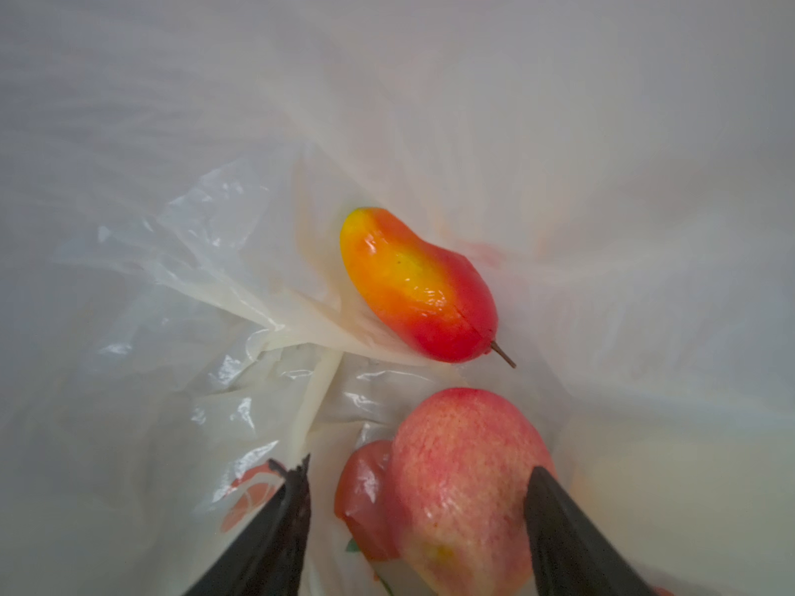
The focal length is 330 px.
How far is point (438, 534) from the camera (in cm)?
9.2
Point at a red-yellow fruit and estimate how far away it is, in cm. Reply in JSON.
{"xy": [468, 452], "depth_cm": 10.0}
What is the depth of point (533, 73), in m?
0.28
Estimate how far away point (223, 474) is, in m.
0.14
